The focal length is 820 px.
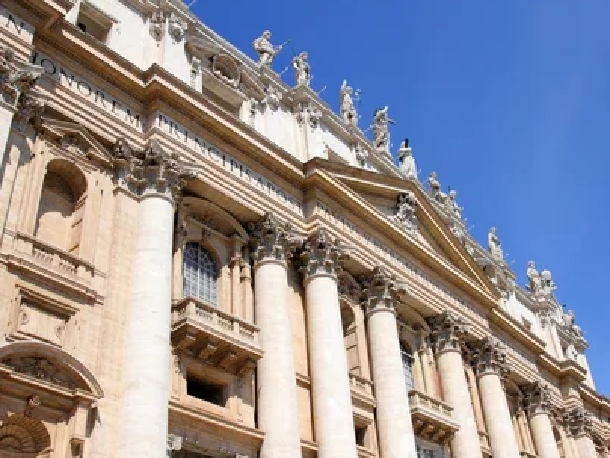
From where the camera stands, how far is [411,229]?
29.3 m

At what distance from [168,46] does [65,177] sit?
6137 mm

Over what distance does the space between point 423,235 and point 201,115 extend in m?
11.5

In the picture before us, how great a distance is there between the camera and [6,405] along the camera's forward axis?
15.2m

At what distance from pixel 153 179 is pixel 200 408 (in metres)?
5.72

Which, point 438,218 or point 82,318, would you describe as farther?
point 438,218

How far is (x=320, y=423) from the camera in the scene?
21.2m

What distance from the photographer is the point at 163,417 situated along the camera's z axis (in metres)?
16.9

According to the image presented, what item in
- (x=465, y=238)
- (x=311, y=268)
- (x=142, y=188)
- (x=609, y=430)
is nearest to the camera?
(x=142, y=188)

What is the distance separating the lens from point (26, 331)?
16.2 m

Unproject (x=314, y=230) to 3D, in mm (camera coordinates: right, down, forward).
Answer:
(293, 46, 24524)

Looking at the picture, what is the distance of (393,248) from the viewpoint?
28.3 m

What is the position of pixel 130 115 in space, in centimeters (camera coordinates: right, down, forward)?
(-451, -293, 2124)

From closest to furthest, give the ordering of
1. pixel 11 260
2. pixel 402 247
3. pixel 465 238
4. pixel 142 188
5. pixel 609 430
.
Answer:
pixel 11 260
pixel 142 188
pixel 402 247
pixel 465 238
pixel 609 430

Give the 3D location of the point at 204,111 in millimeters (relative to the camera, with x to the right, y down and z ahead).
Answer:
(-2723, -3192, 22283)

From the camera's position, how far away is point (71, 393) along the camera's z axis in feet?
52.7

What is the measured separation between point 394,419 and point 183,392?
290 inches

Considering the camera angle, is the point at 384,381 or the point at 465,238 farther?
the point at 465,238

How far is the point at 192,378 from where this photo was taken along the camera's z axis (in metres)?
19.7

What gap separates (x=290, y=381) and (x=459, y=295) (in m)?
12.5

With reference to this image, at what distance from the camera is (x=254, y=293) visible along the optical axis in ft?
73.7

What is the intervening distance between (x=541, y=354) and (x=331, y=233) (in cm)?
1671

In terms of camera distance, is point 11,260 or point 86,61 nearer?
point 11,260
